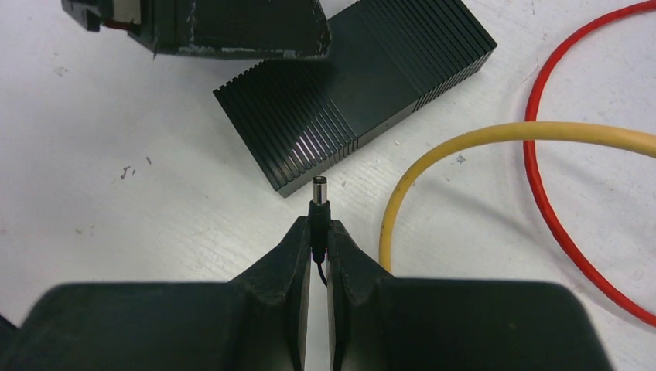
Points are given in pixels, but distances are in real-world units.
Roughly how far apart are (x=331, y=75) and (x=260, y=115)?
4.3 cm

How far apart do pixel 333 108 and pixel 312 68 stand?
25mm

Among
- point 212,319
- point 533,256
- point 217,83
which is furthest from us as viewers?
point 217,83

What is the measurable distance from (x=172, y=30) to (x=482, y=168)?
0.169 m

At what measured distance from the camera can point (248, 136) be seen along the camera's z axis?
17.5 centimetres

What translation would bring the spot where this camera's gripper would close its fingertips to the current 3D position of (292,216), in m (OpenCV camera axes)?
(-0.016, 0.000, 0.045)

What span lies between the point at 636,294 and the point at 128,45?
1.088 ft

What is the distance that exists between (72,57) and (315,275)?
0.686 ft

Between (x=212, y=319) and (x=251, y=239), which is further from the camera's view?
(x=251, y=239)

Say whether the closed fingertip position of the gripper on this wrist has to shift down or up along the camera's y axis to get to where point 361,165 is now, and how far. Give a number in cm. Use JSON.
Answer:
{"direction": "up", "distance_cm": 2.9}

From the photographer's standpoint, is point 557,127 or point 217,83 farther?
point 217,83

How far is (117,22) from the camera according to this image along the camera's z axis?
0.346 feet

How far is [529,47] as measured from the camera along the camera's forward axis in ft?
0.658

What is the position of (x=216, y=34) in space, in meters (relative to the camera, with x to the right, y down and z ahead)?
(-0.035, -0.048, 0.107)

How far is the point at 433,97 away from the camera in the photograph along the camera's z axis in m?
0.191

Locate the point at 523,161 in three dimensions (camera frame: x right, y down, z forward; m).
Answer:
(0.114, -0.013, 0.192)

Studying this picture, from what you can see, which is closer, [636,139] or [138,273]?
[636,139]

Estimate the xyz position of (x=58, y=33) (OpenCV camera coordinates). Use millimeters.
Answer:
(-176, -100, 218)

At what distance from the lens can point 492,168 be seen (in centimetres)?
19.2

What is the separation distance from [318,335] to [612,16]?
252mm

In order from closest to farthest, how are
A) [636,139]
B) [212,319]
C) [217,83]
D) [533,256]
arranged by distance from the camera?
[212,319]
[636,139]
[533,256]
[217,83]

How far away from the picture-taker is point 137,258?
19.5 centimetres

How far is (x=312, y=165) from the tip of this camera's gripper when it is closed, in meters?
0.036

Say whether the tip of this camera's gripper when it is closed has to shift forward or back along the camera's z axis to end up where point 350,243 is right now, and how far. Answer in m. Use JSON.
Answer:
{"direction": "back", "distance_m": 0.039}

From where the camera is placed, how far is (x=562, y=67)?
0.650 ft

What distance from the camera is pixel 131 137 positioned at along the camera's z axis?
20.5cm

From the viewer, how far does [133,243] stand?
7.74 inches
